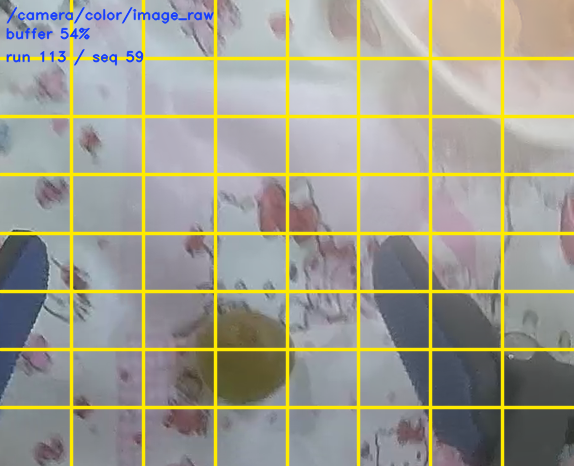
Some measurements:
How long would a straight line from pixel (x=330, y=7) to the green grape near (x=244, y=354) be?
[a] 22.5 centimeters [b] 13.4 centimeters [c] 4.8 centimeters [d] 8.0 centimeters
[b]
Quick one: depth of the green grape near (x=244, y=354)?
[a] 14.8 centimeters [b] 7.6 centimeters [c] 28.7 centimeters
[a]
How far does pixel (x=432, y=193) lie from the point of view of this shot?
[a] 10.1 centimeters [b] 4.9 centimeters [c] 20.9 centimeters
[c]
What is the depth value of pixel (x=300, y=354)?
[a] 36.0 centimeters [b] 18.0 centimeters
[b]
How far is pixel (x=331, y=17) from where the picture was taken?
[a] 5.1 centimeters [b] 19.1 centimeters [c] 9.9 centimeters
[b]
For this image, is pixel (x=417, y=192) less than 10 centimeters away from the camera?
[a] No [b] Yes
[a]
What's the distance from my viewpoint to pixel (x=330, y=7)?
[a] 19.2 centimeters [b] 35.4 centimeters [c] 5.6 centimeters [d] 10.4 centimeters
[a]
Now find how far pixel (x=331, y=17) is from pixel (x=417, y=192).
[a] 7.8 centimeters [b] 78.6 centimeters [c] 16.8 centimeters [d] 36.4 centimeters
[a]
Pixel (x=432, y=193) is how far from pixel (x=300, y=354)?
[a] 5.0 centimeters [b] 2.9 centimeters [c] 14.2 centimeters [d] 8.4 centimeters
[d]
